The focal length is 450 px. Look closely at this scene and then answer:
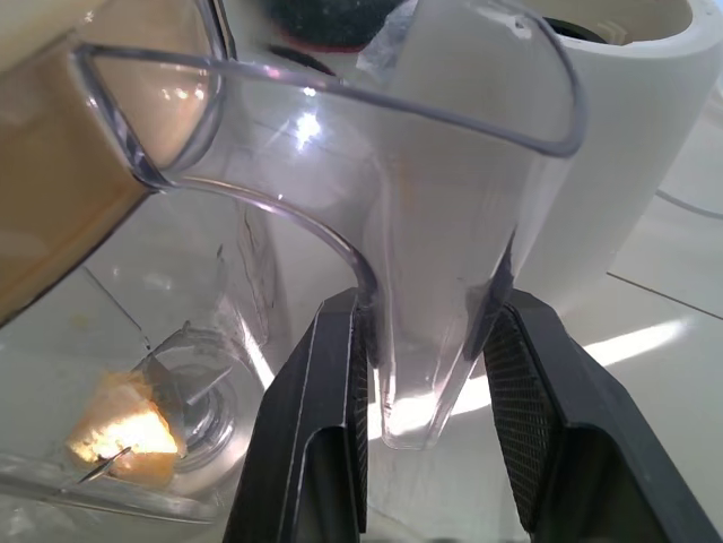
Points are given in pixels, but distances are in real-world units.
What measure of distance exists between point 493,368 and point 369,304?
0.03m

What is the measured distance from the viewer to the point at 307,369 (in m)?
0.07

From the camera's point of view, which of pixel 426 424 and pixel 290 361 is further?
pixel 426 424

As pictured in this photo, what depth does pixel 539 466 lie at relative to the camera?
0.210 ft

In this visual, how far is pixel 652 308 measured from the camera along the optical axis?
26.1cm

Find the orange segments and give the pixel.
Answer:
(119, 420)

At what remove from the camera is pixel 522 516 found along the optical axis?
0.07 metres

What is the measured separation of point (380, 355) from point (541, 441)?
3.2 cm

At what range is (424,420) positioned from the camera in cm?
10.6

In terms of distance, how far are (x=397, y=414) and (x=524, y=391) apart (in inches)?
1.64

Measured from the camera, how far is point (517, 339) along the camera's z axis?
0.07 meters

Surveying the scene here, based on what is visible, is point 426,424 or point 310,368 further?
point 426,424

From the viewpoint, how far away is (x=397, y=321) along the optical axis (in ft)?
0.28

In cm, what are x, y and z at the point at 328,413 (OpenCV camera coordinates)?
(-0.4, 1.9, 6.1)

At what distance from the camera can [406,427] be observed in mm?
109

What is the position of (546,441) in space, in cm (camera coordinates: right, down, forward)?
(2.6, 2.4, 6.1)

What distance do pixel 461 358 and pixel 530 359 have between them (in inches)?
0.84
